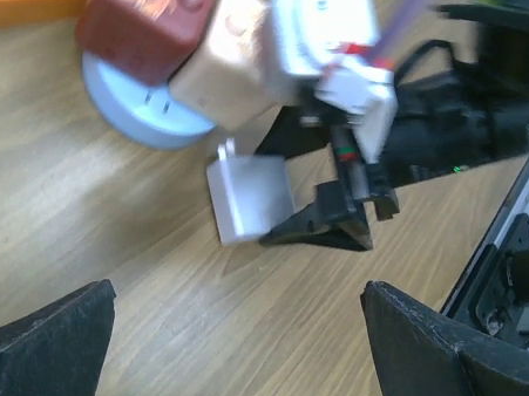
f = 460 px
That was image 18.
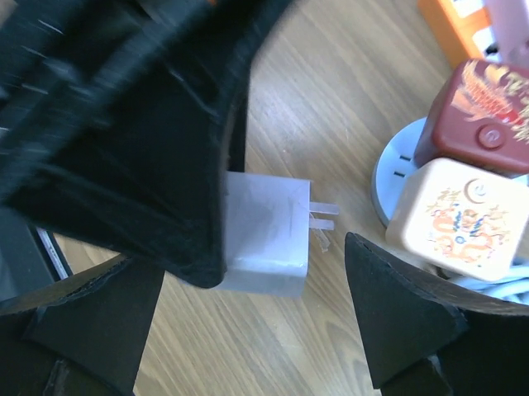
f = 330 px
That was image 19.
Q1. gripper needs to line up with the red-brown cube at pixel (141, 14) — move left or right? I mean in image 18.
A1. Left

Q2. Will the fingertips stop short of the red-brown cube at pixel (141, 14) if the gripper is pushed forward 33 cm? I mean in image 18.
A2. No

